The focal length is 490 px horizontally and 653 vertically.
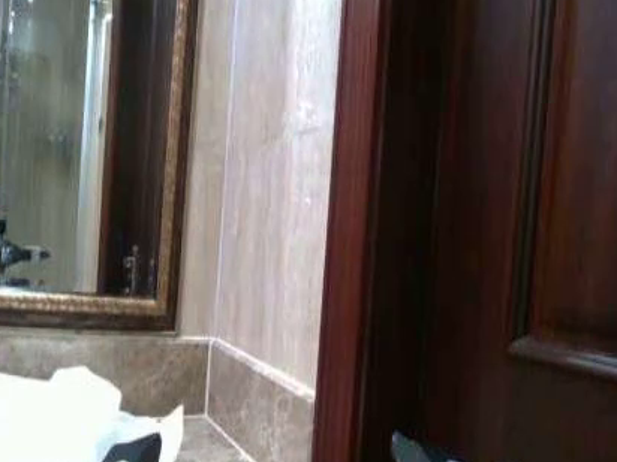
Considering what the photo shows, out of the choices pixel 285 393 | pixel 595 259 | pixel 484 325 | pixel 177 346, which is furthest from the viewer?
pixel 177 346

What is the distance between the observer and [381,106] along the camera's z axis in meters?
0.62

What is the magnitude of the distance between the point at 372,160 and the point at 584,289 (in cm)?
24.7

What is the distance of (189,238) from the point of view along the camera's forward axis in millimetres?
946

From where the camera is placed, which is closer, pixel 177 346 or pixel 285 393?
pixel 285 393

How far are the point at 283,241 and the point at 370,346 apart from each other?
232 millimetres

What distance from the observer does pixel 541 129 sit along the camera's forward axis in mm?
569

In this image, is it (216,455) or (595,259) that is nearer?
(595,259)

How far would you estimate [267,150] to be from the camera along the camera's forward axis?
85.4cm

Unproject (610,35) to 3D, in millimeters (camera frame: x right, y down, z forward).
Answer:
(291, -141, 524)

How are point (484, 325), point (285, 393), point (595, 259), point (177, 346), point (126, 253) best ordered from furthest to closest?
point (126, 253)
point (177, 346)
point (285, 393)
point (484, 325)
point (595, 259)

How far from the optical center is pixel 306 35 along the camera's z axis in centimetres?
79.4

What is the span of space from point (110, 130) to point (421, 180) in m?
1.41

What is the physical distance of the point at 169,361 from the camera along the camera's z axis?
90.1cm

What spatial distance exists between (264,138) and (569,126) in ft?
1.56

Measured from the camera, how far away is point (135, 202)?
6.084 ft

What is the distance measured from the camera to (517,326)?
565 mm

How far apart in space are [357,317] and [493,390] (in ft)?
0.55

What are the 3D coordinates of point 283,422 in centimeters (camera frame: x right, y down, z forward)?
(-3.8, 21.5, 71.5)

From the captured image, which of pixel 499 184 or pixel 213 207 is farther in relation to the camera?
pixel 213 207

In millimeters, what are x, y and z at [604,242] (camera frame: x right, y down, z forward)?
(284, 11, 507)

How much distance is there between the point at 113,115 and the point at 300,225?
1.27m

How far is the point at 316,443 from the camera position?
640mm
